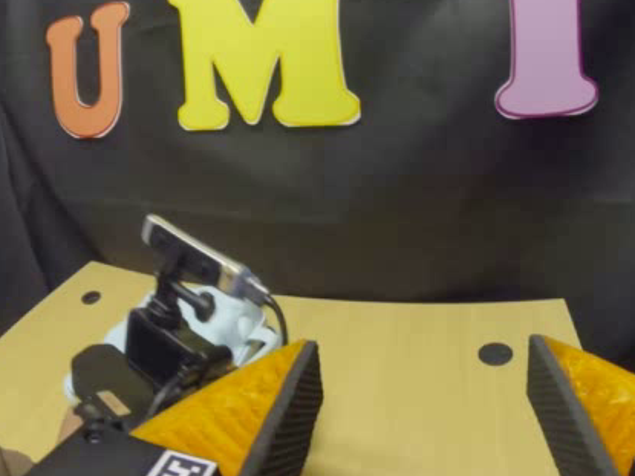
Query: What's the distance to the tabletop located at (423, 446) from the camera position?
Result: 61.0 centimetres
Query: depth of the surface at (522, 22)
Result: 63.6 centimetres
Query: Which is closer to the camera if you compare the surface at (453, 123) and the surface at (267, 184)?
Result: The surface at (453, 123)
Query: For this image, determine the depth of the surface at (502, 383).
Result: 69.3 centimetres
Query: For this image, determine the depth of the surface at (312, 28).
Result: 73.5 centimetres
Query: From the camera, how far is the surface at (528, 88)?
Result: 67.8 centimetres
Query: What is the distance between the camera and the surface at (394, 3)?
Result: 68.4 centimetres
